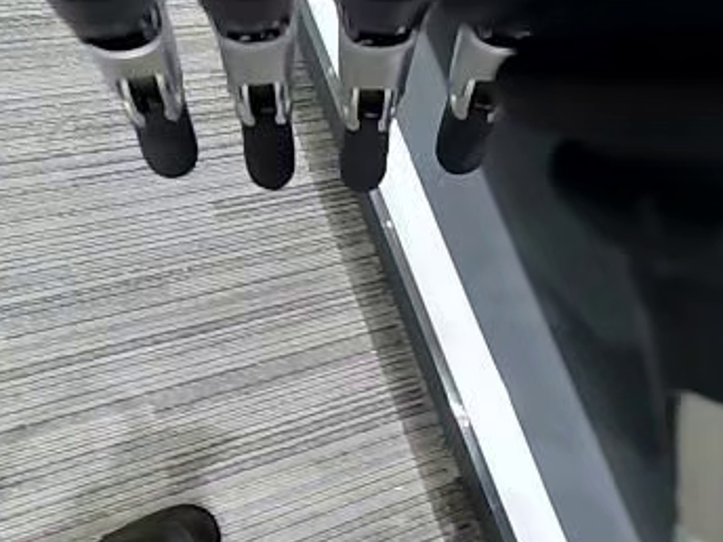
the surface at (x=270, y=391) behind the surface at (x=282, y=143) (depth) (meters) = 0.41
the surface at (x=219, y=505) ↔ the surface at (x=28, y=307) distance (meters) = 0.25
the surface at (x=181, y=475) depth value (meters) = 0.59
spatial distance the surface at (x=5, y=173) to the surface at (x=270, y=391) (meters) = 0.33
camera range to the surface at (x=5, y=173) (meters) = 0.65
